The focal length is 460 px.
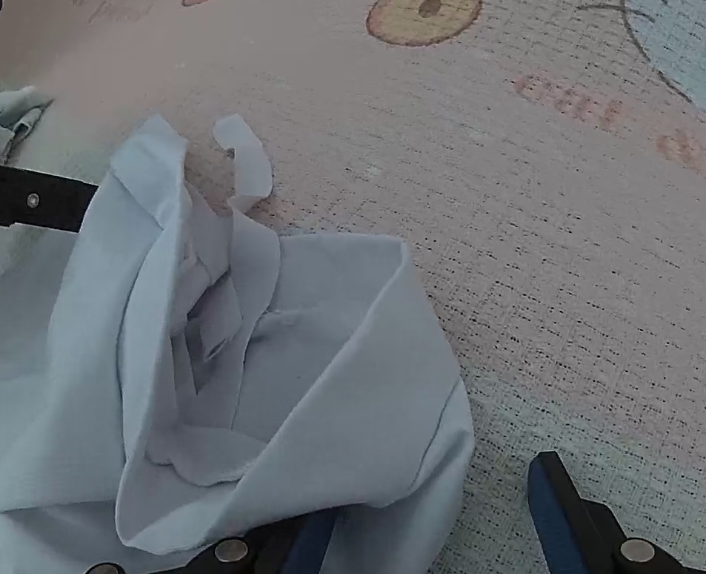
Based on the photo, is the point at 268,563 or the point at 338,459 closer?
the point at 268,563

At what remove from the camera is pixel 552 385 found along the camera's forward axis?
12.9 centimetres

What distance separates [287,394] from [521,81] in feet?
0.60

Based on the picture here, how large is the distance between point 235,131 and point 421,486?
0.624 ft

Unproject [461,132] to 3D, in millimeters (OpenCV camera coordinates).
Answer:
(46, -69, 191)

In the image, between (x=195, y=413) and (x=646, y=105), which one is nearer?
(x=195, y=413)

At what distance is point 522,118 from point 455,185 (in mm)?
53

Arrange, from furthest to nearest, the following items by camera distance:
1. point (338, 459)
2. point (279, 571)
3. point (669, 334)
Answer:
point (669, 334), point (338, 459), point (279, 571)

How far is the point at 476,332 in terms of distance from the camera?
0.14 meters

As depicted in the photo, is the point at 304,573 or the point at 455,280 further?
the point at 455,280

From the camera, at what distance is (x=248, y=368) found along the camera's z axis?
5.98 inches

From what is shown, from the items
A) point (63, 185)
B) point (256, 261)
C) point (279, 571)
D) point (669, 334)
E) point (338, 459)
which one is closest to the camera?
point (279, 571)

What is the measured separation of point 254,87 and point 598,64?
0.615ft

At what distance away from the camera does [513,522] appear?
11.5 cm

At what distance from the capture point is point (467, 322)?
14.6 cm

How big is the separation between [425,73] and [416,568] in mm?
219

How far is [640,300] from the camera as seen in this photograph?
0.14 m

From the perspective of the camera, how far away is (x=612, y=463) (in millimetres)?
113

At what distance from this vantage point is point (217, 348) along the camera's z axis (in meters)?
0.15

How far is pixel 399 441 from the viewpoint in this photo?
0.364 feet

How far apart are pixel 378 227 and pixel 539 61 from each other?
0.439ft

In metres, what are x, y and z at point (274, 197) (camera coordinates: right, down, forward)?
(-0.034, -0.038, 0.192)

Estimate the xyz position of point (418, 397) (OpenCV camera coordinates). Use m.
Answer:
(0.017, 0.029, 0.119)
